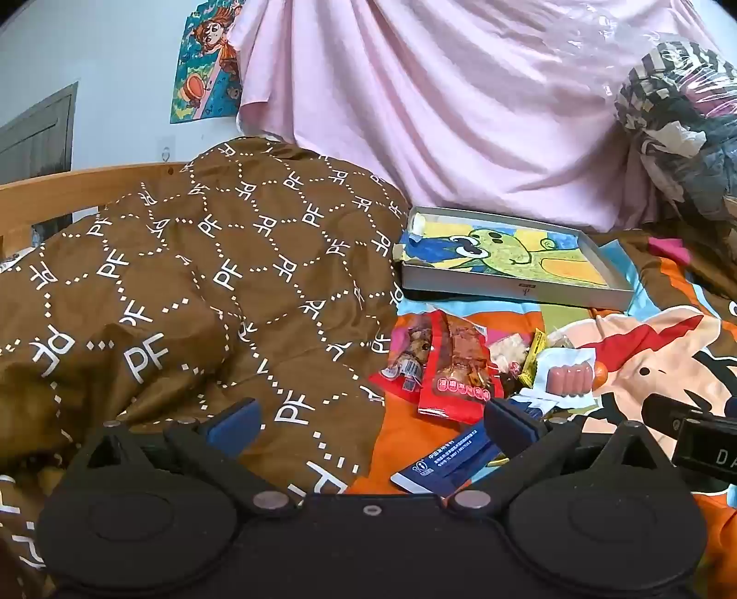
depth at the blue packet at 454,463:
8.8 in.
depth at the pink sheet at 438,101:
23.4 in.
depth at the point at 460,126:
23.8 in.
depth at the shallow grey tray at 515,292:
17.0 in.
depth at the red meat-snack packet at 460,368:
12.2 in.
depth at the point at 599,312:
16.6 in.
